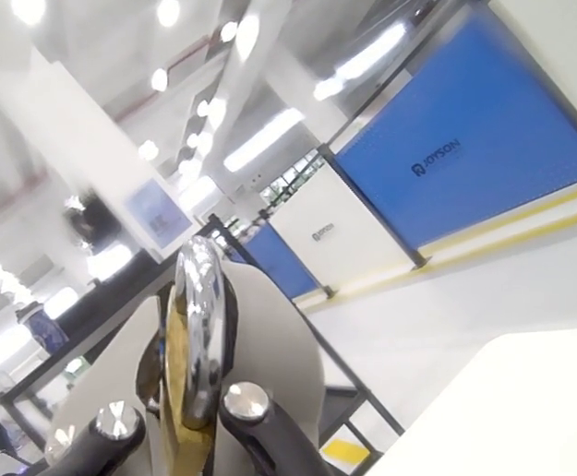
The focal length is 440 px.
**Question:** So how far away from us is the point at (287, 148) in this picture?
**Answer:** 271.4in

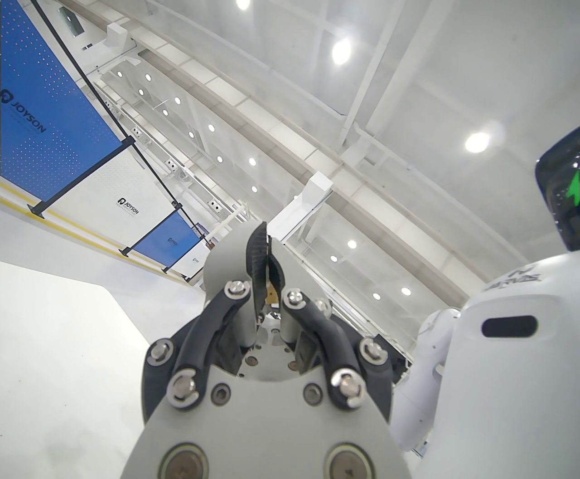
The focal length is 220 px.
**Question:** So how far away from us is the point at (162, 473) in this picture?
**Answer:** 1.9in

